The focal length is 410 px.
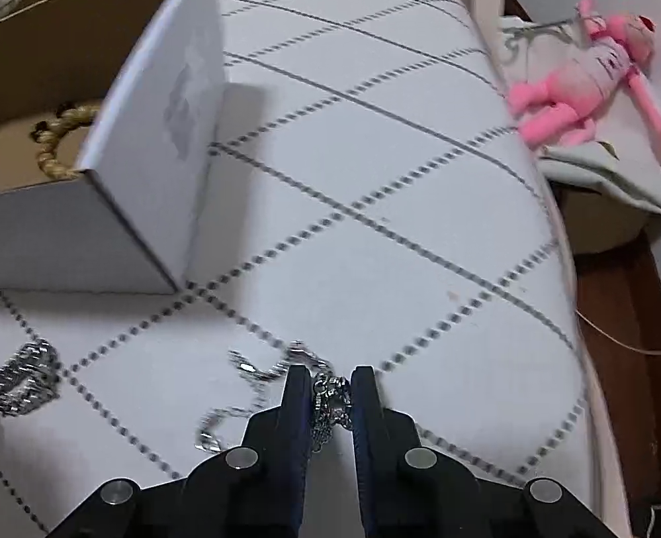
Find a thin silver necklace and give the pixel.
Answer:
(260,366)

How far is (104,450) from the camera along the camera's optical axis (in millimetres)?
115

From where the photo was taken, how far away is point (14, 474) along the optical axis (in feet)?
0.351

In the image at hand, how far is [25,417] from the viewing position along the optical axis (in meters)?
0.117

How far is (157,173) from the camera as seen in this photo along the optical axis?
111 millimetres

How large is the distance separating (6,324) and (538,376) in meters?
0.212

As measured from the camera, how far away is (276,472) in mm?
68

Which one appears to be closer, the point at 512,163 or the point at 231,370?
the point at 231,370

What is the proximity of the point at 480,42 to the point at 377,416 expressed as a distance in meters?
0.230

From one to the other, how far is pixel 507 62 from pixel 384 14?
472 millimetres

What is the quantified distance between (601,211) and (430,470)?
1.840ft

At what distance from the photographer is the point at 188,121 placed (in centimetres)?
13.4

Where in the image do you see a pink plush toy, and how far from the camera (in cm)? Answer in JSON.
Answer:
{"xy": [583, 90], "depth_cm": 50.6}

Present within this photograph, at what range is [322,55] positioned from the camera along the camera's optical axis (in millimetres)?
197

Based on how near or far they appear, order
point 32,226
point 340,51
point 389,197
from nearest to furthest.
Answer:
point 32,226 < point 389,197 < point 340,51

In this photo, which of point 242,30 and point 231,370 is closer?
point 231,370

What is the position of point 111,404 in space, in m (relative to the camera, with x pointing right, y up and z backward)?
(-0.076, -0.047, -0.122)

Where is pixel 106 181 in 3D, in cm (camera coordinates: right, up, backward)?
(-5.2, 2.0, -8.3)

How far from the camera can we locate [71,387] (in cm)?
12.4
